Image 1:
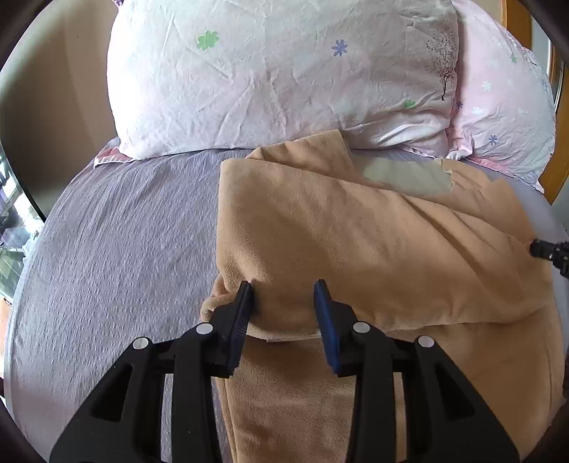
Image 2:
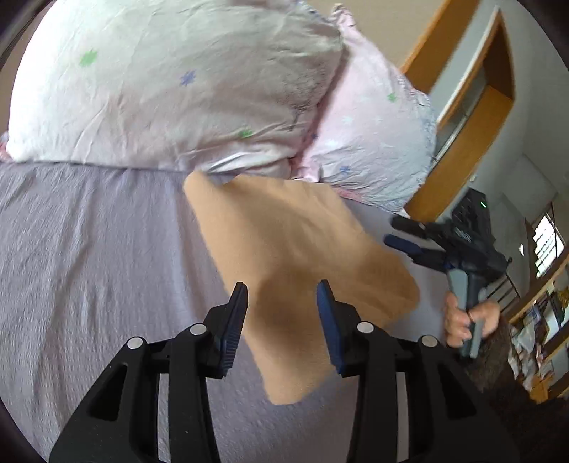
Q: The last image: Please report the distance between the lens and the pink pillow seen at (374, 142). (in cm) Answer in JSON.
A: {"answer_cm": 40.0}
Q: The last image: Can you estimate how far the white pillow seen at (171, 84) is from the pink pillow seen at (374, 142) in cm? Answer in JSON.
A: {"answer_cm": 38.1}
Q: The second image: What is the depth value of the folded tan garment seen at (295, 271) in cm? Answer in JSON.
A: {"answer_cm": 18.2}
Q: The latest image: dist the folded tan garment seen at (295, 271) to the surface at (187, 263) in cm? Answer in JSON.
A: {"answer_cm": 9.6}
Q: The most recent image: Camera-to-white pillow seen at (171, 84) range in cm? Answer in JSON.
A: {"answer_cm": 18.2}
